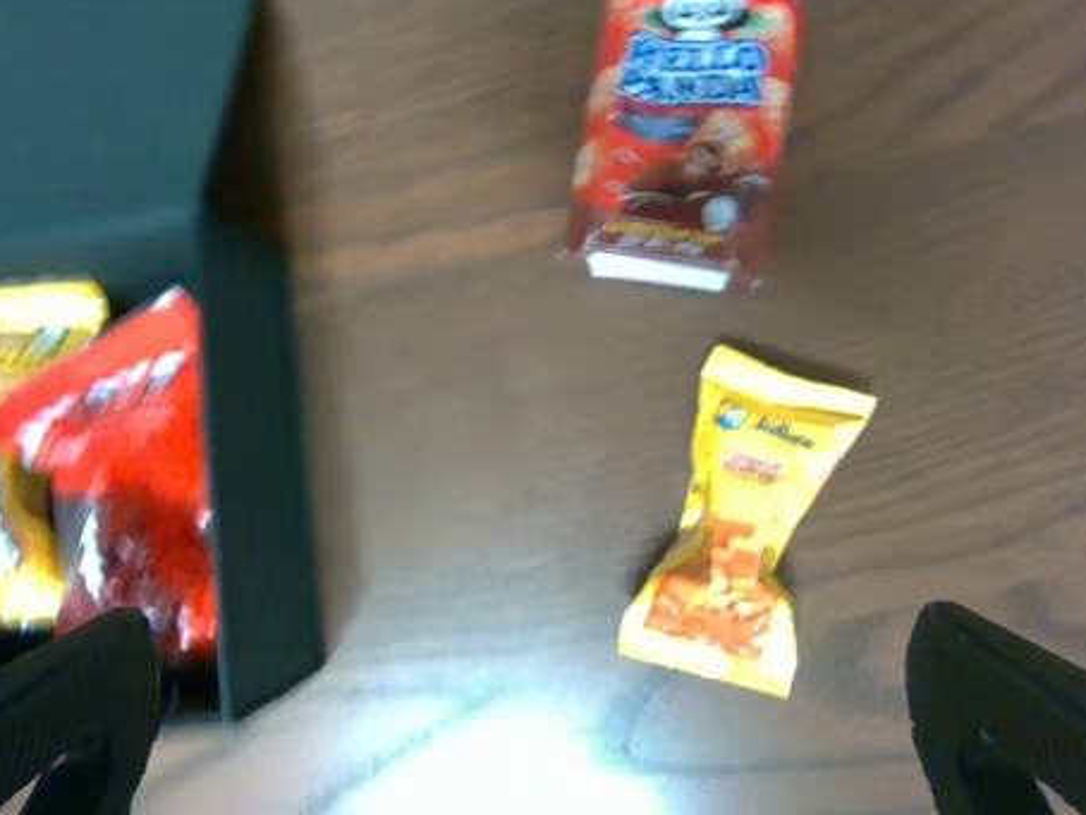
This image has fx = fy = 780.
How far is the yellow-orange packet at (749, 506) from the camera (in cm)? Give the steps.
Actual size: about 11.9 cm
Opposite edges: (700, 675), (788, 377)
Size in pixels = sqrt((788 - 700)^2 + (675 - 377)^2) = 311 px
Depth = focal length * actual size / size in pixels = 780 * 11.9 / 311 = 29.8 cm
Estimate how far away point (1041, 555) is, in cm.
30.0
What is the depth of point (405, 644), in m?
0.33
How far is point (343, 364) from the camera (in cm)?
34.8
